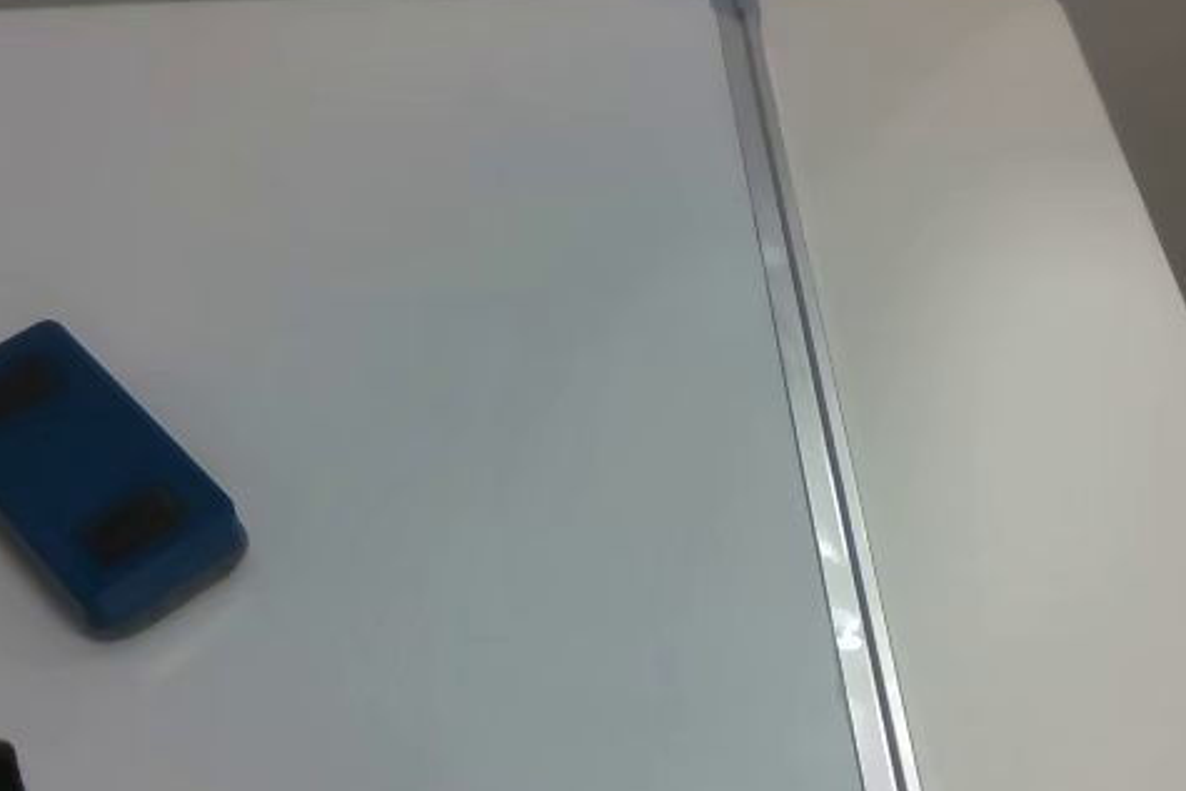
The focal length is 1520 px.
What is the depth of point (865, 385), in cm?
55.4
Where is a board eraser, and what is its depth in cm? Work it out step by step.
Location: (111, 510)
Opposite edges: (11, 533), (148, 417)
Apparent span = √((148 − 11)² + (533 − 417)²) = 180 px
True span ≈ 5.5 cm
Depth = focal length × true span ÷ apparent span = 1520 × 5.5 ÷ 180 = 46.4 cm
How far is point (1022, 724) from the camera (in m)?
0.47
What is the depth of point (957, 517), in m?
0.52
